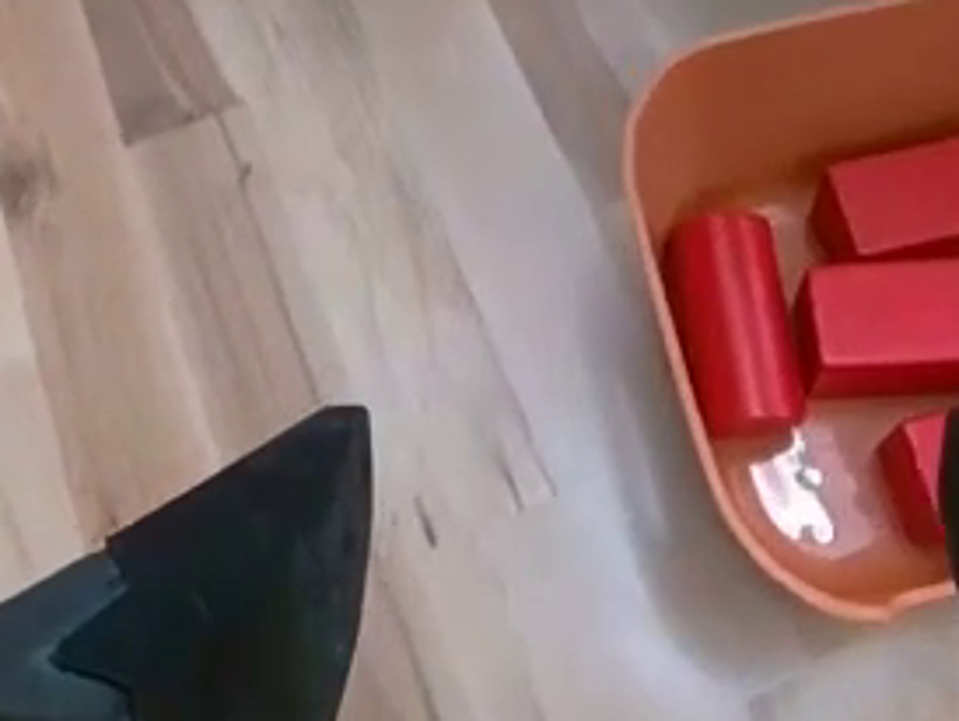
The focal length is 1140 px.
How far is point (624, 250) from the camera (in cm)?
35.2
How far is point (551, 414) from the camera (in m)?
0.333
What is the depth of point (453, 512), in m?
0.323
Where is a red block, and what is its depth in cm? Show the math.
Position in the image: (957, 194)
Edge pixels: (933, 145), (940, 253)
Size in the image = √((940 − 933)² + (253 − 145)²) = 108 px
Real size ≈ 3.2 cm
Distance = focal length × real size / size in the image = 1140 × 3.2 / 108 = 33.8 cm
